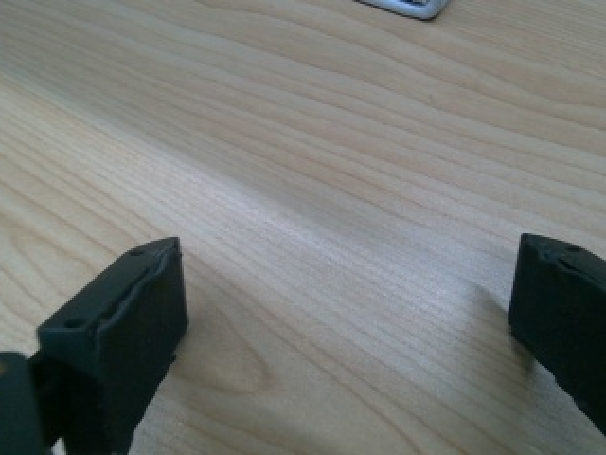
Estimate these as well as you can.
### Does pixel x=184, y=245 lie beyond 20 cm of the camera? Reply YES or NO.
NO

### Between pixel x=256, y=436 and pixel x=84, y=127, how much farther out is the latter? Round it. Tell me briefly.
Just about 4 cm.

### Which is the more faraway one, pixel x=540, y=211 or pixel x=317, y=400? Tell me briefly.
Looks like pixel x=540, y=211.

